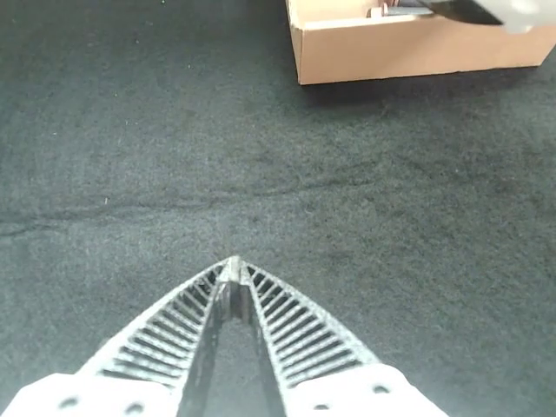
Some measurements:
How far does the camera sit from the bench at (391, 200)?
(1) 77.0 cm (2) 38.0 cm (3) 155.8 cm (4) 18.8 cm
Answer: 4
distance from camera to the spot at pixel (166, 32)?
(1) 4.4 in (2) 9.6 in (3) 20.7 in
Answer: 2
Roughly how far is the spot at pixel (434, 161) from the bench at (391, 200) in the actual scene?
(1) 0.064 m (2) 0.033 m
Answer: 2
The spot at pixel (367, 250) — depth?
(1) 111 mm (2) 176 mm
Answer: 2
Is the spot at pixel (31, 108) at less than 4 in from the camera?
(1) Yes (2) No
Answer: 2
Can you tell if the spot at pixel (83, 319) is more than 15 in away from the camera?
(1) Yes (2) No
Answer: 2
